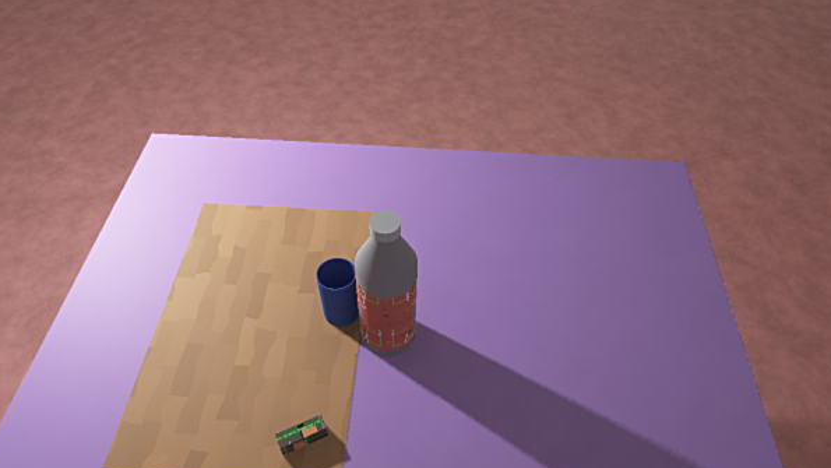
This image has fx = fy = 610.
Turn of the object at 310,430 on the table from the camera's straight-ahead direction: 62°
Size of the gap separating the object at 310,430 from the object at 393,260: 100 mm
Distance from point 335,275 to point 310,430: 184 mm
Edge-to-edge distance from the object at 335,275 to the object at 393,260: 10 mm
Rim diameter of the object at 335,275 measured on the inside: 44 mm
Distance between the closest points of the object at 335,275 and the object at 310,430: 121 mm
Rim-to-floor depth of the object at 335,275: 71 mm
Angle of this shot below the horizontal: 49°
